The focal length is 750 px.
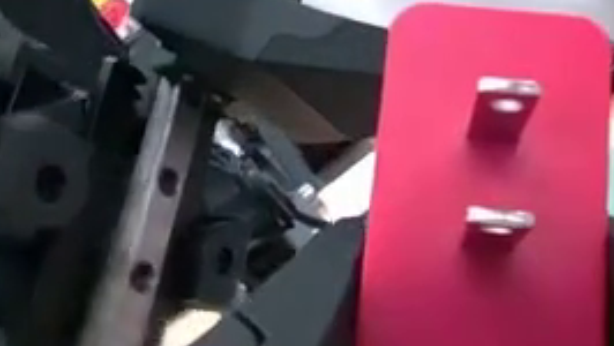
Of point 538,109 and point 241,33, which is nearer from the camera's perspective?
point 538,109

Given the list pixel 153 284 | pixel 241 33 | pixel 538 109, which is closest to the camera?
pixel 538 109

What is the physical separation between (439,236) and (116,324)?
90mm

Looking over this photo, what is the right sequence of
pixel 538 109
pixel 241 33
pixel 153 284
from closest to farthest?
pixel 538 109, pixel 241 33, pixel 153 284

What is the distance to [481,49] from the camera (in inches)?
3.49

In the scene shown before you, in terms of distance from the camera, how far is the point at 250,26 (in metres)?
0.14

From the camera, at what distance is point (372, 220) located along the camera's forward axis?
87 millimetres

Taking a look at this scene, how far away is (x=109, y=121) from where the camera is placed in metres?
0.16

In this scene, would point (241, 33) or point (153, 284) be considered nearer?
point (241, 33)

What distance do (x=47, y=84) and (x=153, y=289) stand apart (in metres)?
0.05

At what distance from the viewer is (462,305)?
0.09 m

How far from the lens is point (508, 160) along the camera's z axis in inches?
3.40

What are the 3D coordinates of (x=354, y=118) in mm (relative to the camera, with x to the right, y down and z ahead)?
(10, -11, 148)

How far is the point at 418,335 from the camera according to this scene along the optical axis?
85 mm

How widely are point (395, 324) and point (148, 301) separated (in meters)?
0.09

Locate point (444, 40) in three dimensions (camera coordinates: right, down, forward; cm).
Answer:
(1.7, -1.6, 8.9)

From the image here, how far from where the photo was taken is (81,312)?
6.23 inches

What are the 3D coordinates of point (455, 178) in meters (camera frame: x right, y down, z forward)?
(0.018, 0.001, 0.087)

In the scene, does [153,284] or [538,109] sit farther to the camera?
[153,284]

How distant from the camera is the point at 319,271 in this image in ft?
0.28

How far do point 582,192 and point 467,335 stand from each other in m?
0.02

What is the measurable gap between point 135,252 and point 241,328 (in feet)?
0.30
